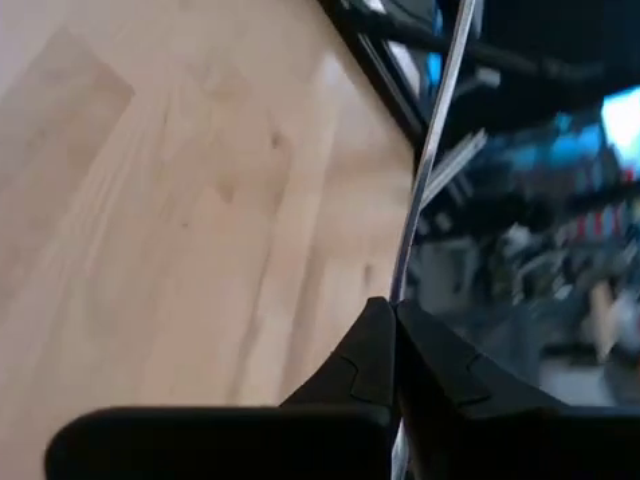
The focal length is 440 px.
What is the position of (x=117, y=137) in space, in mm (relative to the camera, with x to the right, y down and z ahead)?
(-118, -60, 263)

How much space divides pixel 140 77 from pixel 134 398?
7.69 inches

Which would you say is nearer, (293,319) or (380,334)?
(380,334)

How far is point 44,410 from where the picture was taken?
20.7 cm

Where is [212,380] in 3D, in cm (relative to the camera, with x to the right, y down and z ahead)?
(-6.9, 9.1, 28.7)

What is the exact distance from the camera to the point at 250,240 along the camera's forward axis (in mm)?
341

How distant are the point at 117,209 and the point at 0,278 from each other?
6.8 cm

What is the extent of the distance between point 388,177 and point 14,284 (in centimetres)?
45.2

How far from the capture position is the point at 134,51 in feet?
0.931

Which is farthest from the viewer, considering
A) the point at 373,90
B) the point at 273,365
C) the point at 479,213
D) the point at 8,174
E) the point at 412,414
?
the point at 479,213

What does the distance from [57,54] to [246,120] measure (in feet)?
0.473

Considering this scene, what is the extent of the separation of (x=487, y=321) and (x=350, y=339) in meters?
2.548

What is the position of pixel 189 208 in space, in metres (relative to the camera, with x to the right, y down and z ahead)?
(-0.087, -0.021, 0.298)

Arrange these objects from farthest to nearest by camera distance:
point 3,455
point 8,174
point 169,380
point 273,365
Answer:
1. point 273,365
2. point 169,380
3. point 8,174
4. point 3,455

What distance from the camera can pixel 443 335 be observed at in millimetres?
80

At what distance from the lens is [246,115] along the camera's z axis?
1.191 ft

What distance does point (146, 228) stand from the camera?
0.881ft

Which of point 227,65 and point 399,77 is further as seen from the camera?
point 399,77

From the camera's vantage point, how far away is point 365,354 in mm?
73

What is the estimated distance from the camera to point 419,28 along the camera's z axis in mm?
536

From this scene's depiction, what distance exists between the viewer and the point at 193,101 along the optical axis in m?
0.318

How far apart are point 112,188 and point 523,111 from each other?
52.4 cm
